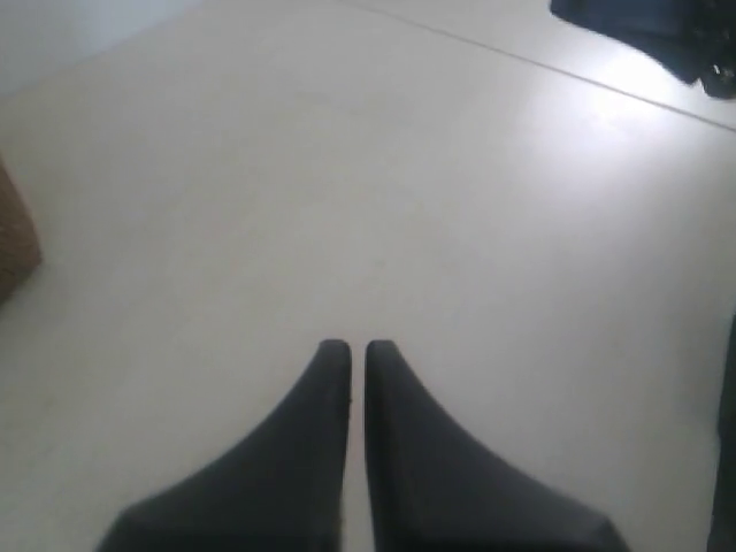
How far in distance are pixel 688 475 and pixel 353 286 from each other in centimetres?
26.5

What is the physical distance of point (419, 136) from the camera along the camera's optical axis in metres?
0.63

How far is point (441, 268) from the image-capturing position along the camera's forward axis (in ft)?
1.60

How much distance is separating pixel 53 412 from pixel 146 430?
0.06 metres

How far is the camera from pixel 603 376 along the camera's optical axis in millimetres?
420

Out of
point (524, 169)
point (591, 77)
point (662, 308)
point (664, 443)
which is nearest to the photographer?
point (664, 443)

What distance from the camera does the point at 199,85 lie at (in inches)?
25.72

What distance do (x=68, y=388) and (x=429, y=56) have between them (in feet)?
1.93

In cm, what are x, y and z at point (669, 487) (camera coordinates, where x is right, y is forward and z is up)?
(19.4, 36.4, -15.1)

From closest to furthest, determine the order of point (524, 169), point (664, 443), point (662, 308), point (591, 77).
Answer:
point (664, 443), point (662, 308), point (524, 169), point (591, 77)

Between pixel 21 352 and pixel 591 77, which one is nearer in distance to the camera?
pixel 21 352

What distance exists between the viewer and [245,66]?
0.69 m

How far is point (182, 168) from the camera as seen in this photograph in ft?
1.80

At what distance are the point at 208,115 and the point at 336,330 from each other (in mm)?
312

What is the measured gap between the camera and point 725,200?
57.6cm

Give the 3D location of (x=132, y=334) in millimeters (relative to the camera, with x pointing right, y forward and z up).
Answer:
(-171, 418, -61)

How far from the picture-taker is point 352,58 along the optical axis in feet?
2.42

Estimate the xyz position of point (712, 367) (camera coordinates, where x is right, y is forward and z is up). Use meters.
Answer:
(0.262, 0.432, -0.088)

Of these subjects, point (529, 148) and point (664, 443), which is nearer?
point (664, 443)

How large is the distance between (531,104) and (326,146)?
270 mm

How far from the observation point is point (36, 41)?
0.62 meters

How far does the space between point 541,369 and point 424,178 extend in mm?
233
